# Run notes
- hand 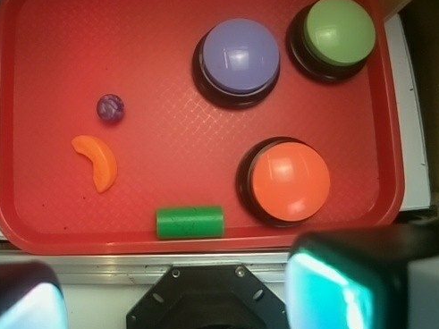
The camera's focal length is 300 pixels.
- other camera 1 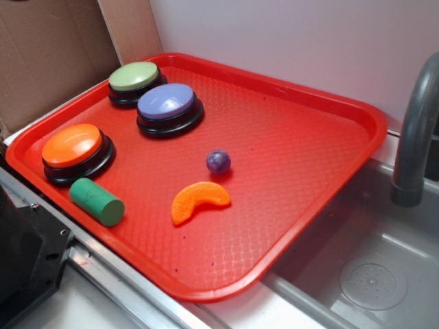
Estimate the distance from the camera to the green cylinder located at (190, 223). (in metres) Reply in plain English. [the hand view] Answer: I'd estimate 0.259 m.
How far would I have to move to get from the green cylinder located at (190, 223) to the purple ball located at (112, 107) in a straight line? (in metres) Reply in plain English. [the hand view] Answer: About 0.129 m apart.
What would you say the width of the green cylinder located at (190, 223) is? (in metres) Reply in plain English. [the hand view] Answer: Around 0.028 m, I'd say.
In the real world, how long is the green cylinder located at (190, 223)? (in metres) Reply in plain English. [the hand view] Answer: 0.059 m, roughly.
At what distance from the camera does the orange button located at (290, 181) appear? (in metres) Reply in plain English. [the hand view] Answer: The depth is 0.252 m.
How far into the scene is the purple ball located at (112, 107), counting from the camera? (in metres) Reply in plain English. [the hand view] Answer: That's 0.276 m.
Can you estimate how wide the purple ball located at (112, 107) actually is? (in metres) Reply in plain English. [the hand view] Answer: Probably around 0.025 m.
